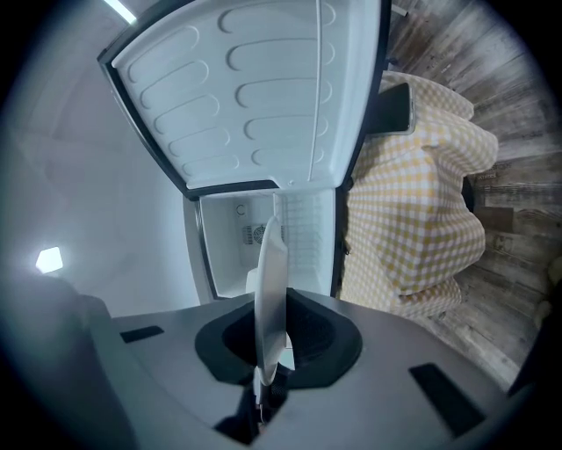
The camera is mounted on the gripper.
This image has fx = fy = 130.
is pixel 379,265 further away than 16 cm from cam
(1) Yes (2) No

1

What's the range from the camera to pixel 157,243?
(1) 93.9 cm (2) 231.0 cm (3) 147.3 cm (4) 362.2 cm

3

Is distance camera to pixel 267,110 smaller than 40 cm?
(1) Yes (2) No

1

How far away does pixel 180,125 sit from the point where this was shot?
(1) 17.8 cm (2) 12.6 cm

1

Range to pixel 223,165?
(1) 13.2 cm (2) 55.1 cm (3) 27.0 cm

3

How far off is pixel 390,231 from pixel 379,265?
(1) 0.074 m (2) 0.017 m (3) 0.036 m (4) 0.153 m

1

